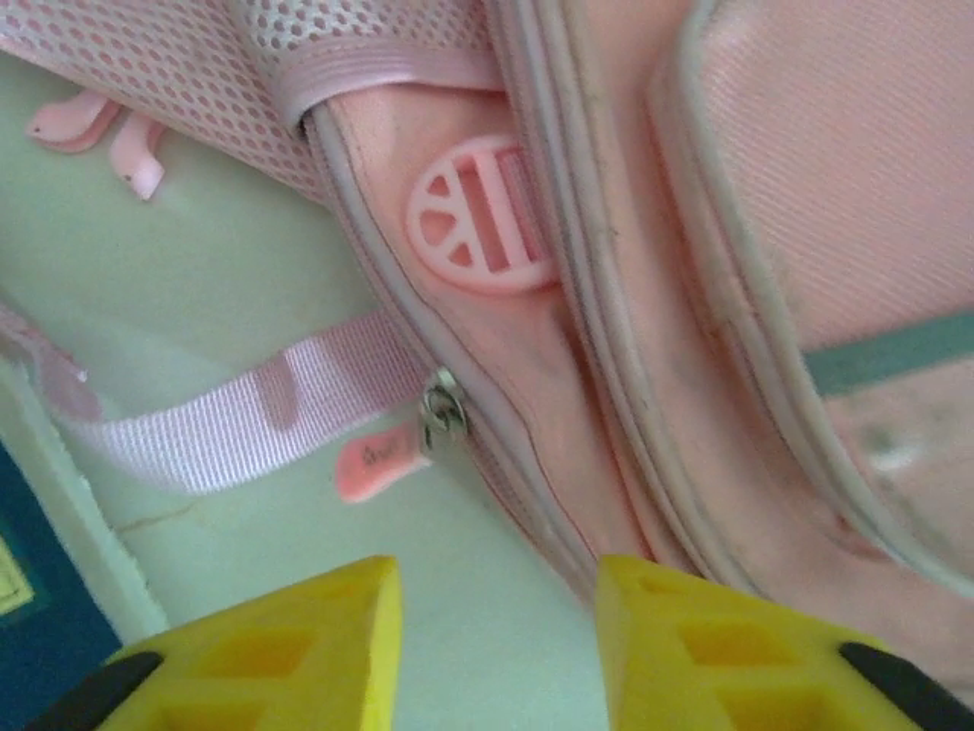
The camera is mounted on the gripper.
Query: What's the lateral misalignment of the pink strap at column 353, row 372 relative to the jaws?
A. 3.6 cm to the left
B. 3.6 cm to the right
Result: A
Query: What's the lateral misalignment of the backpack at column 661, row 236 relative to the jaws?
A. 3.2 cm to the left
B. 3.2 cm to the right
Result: B
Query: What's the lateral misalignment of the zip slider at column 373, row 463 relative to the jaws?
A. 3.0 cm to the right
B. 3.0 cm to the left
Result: B
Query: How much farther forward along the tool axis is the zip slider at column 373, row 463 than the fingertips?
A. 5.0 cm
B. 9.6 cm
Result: A
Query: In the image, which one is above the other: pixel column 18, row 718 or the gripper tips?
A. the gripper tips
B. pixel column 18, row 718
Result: A
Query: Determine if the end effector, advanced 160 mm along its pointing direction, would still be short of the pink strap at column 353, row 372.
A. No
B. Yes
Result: A
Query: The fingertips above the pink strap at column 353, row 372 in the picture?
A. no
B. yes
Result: A
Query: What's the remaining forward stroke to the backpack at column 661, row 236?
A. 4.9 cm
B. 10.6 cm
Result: A
